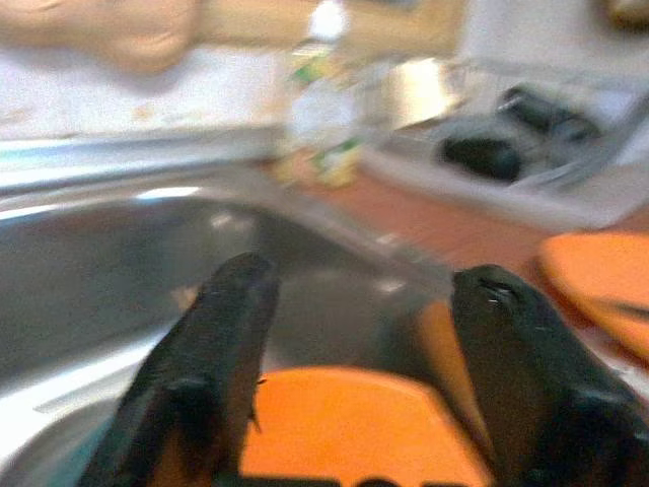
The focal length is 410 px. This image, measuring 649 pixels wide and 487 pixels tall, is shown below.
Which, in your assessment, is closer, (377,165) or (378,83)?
(377,165)

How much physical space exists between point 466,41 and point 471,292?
728 millimetres

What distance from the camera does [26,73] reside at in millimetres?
323

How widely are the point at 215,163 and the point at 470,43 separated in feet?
1.737

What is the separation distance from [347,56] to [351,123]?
5.8 cm

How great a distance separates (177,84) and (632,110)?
20.31 inches

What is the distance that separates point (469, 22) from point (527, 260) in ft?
1.782

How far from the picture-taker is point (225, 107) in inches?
17.37

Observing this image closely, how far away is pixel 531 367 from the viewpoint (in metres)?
0.065

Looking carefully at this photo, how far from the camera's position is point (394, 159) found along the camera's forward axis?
0.443 m

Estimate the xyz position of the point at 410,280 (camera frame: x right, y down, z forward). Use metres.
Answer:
(0.052, 0.024, 0.260)

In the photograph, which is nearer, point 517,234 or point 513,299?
point 513,299

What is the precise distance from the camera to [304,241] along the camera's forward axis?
0.320 meters

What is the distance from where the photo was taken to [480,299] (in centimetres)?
8.5

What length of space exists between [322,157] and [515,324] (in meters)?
0.331

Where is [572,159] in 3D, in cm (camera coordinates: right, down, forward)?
(28.6, -9.8, 47.4)

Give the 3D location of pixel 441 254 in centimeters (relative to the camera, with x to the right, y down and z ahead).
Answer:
(8.3, 0.8, 29.9)

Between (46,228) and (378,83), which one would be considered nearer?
(46,228)

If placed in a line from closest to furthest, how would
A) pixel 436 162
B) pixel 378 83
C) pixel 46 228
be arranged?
pixel 46 228, pixel 436 162, pixel 378 83

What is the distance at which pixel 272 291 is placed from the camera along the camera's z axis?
0.302ft

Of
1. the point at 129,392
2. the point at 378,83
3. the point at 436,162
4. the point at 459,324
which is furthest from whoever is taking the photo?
the point at 378,83

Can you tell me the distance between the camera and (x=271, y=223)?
1.108 feet

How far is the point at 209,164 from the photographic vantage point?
1.324 ft
